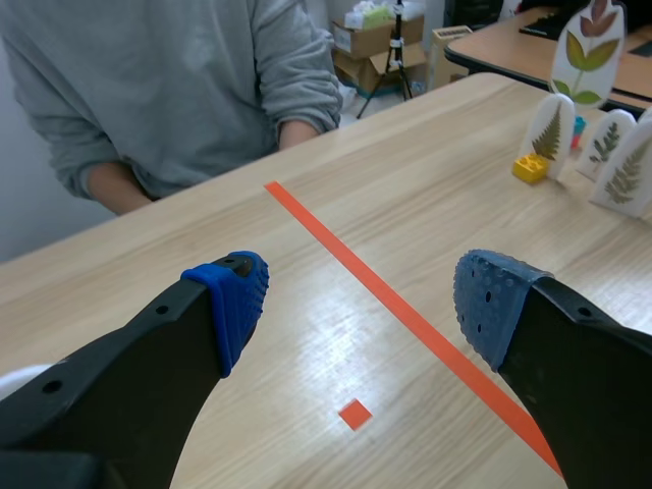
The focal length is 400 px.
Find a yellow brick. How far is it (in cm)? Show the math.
Position in the image: (530, 168)
Endpoints: (515, 160), (546, 175)
Size in the image = sqrt((546 - 515)**2 + (175 - 160)**2) = 34 px
True size ~ 4.7 cm
Distance = focal length * true size / size in the image = 400 * 4.7 / 34 = 55.3 cm
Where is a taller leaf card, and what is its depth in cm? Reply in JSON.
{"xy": [588, 42], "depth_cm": 49.4}
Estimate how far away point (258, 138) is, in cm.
75.4
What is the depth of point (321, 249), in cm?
46.9
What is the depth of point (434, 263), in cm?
44.4
